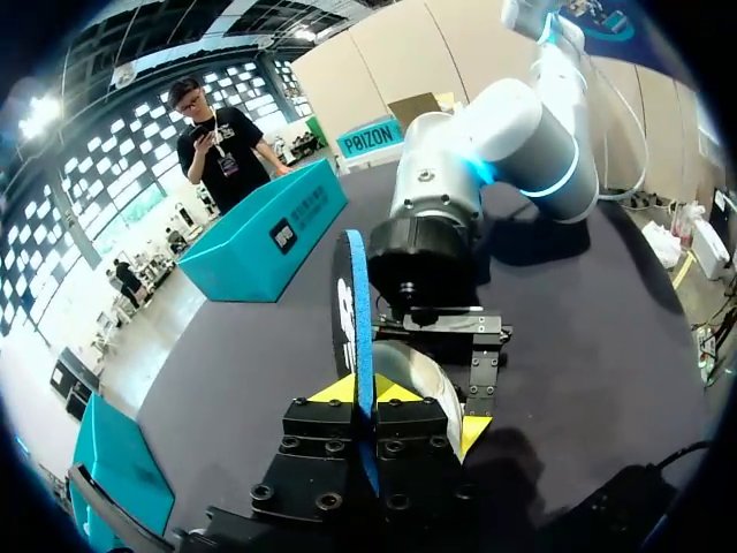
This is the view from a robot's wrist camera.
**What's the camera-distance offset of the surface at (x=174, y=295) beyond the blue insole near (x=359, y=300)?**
351.5 centimetres.

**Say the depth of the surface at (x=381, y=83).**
161.9 centimetres.

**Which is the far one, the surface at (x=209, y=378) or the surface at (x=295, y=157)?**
The surface at (x=295, y=157).

